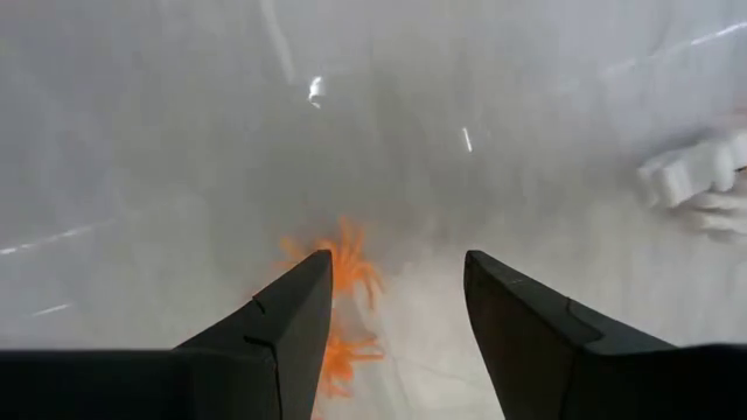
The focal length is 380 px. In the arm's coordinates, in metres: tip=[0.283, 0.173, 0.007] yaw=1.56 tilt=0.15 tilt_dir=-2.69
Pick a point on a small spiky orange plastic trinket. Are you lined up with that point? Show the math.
Small spiky orange plastic trinket: at (341, 280)
Where the gripper would land: (406, 257)
Gap right in the image ≈ -0.021 m
Gap up in the image ≈ -0.008 m
Image right, in the arm's axes = (cos(yaw), sin(yaw)) = (cos(1.56), sin(1.56)) = (0.011, 1.000)
Image up, in the arm's axes = (-sin(yaw), cos(yaw)) = (-1.000, 0.011)
Move = gap right × image right + gap up × image up = -0.021 × (0.011, 1.000) + (-0.008) × (-1.000, 0.011) = (0.008, -0.021) m
Target = tip + move = (0.283, 0.173) + (0.008, -0.021) = (0.291, 0.152) m
Distance to move = √(0.008² + (-0.021)²) = 0.022 m
Lined up (within 0.02 m)? 0.022 ≥ 0.02, so no
